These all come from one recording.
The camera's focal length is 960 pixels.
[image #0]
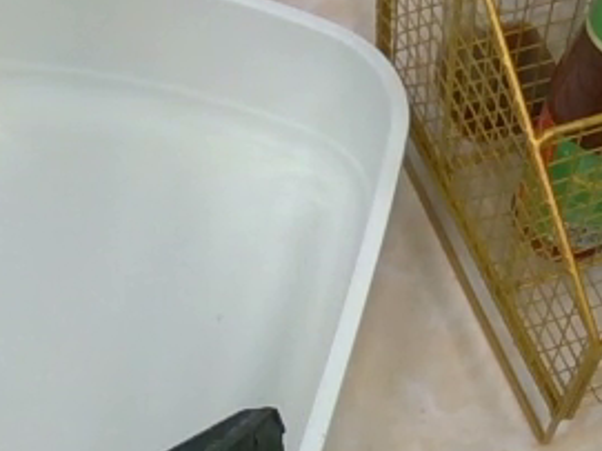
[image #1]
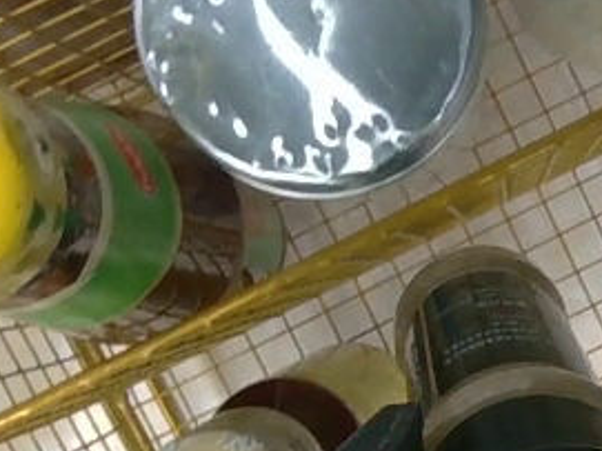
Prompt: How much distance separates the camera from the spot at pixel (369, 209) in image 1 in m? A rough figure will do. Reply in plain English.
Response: The depth of the spot at pixel (369, 209) in image 1 is 0.34 metres.

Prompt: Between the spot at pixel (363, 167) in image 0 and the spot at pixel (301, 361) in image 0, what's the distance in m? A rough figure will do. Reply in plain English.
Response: Between the spot at pixel (363, 167) in image 0 and the spot at pixel (301, 361) in image 0, the distance is 0.10 metres.

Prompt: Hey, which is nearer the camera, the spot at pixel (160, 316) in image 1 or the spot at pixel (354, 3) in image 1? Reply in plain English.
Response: Between the spot at pixel (160, 316) in image 1 and the spot at pixel (354, 3) in image 1, the one more in the foreground is the spot at pixel (354, 3) in image 1.

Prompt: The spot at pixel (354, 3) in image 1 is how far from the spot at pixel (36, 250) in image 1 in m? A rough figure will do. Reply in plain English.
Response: The spot at pixel (36, 250) in image 1 and the spot at pixel (354, 3) in image 1 sit about 0.06 metres from each other.

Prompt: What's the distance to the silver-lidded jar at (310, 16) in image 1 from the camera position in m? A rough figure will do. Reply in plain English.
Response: In camera coordinates, the silver-lidded jar at (310, 16) in image 1 has a depth of 0.17 metres.

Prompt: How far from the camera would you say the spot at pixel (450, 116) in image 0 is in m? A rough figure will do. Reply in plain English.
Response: The camera sees the spot at pixel (450, 116) in image 0 at a depth of 0.48 metres.

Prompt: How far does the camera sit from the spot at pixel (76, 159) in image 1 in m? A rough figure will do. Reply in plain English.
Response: The spot at pixel (76, 159) in image 1 has a depth from the camera of 0.16 metres.

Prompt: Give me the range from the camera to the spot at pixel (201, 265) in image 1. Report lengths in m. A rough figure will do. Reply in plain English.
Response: The camera sees the spot at pixel (201, 265) in image 1 at a depth of 0.21 metres.

